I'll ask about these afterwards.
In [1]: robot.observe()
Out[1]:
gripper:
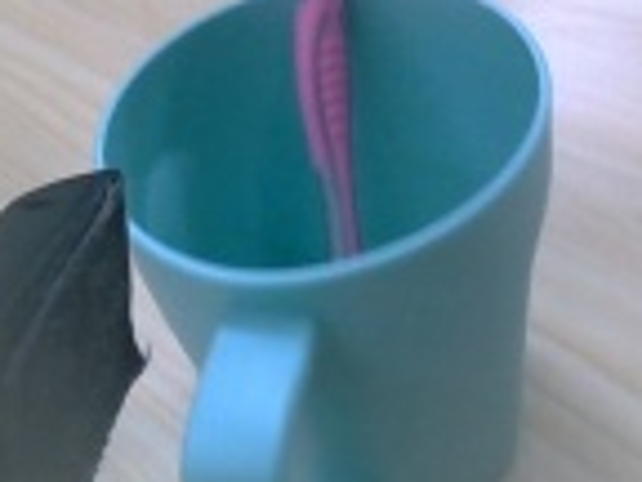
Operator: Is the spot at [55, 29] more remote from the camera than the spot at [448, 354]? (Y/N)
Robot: Y.
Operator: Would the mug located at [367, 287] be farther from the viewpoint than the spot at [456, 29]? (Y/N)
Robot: N.
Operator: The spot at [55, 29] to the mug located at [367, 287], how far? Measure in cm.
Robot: 30.8
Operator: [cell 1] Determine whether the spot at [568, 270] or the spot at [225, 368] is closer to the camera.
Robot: spot at [225, 368]
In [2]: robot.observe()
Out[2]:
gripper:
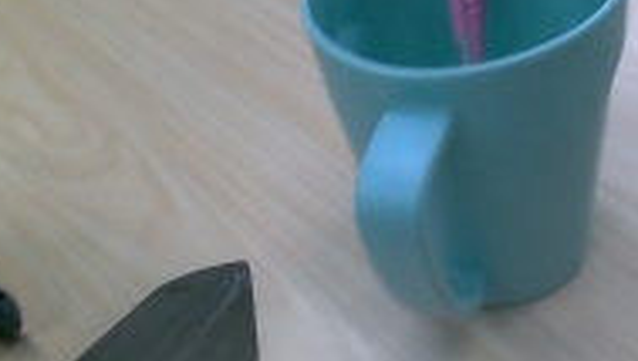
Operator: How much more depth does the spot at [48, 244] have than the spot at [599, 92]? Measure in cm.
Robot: 14.2
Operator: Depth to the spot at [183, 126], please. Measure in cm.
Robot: 36.0
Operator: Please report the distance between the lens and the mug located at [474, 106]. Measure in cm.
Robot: 16.9
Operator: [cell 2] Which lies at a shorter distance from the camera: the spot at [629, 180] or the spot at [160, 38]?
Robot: spot at [629, 180]
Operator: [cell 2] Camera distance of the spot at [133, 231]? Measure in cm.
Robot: 31.4
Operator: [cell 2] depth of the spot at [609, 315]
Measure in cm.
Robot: 22.1
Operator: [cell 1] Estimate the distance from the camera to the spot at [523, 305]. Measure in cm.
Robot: 18.8
